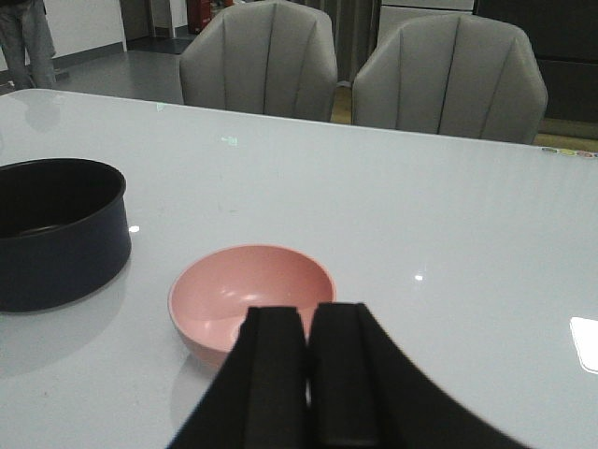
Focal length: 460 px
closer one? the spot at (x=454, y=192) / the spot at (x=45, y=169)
spot at (x=45, y=169)
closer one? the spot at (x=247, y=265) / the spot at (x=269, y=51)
spot at (x=247, y=265)
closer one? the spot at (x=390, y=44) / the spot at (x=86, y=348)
spot at (x=86, y=348)
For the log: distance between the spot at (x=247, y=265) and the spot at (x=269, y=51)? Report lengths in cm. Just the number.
111.2
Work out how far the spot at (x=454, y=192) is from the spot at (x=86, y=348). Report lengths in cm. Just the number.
52.6
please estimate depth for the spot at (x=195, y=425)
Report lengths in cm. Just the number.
7.1
